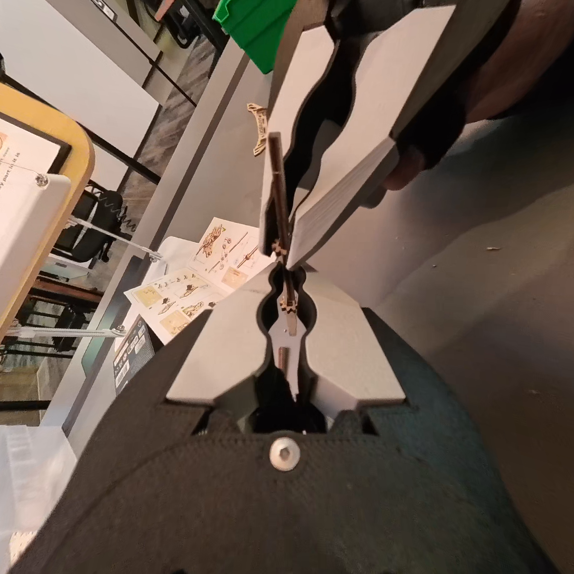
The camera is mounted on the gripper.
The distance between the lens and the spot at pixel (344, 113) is 121 mm.
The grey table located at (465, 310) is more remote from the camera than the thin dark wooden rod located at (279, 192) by 50 mm.
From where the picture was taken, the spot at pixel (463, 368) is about 140 mm away.
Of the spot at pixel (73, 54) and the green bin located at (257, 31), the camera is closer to the green bin located at (257, 31).
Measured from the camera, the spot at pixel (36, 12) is 2874 mm away.
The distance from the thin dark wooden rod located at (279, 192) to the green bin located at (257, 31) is 441 mm.
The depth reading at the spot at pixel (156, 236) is 496 mm.
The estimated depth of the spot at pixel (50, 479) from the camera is 324 mm.
